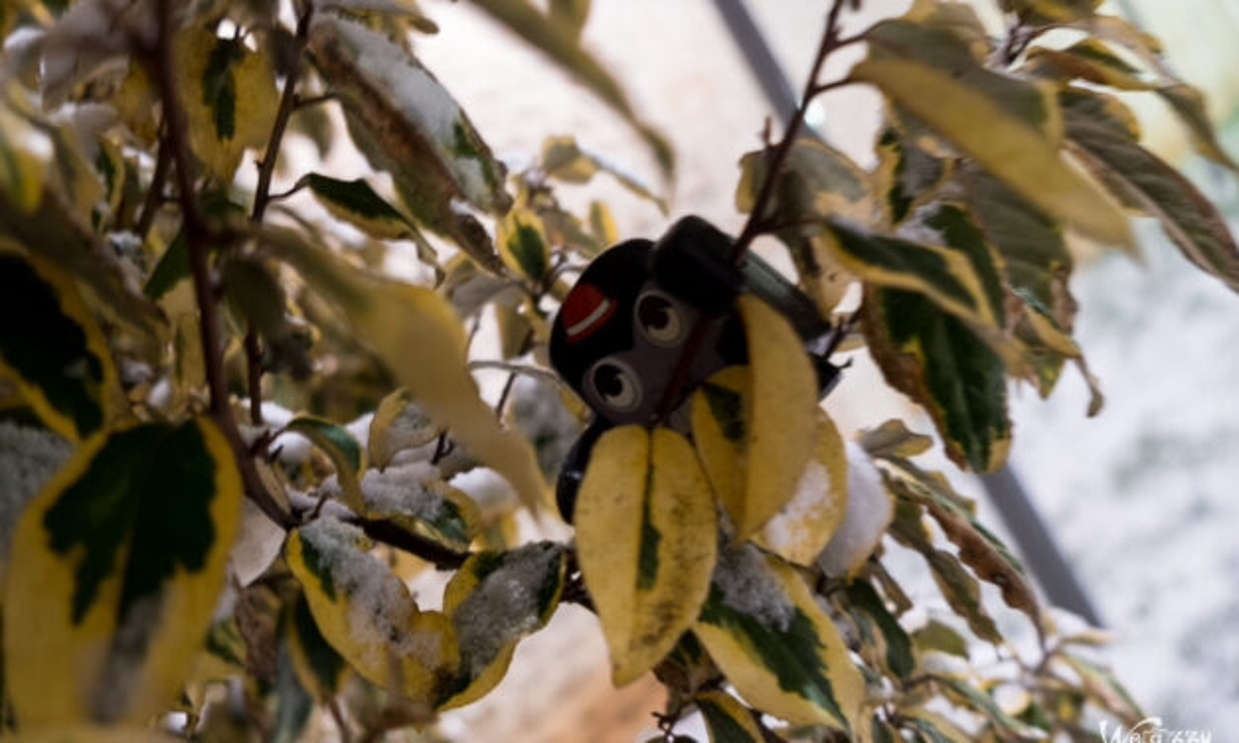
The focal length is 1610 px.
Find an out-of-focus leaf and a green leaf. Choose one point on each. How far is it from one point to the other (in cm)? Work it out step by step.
Out-of-focus leaf: pixel (989, 121), depth ≈ 32.1 cm
Green leaf: pixel (408, 352), depth ≈ 30.1 cm
Difference in the image plane ≈ 12.2 cm
Depth difference = 32.1 - 30.1 = 2.0 cm
Distance = √(difference in the image plane² + depth difference²) = √(12.2² + 2.0²) = 12.4 cm
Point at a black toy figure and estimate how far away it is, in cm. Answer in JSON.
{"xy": [659, 325], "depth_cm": 41.6}
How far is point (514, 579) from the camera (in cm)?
41.4
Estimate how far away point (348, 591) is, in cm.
39.3
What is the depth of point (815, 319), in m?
0.43
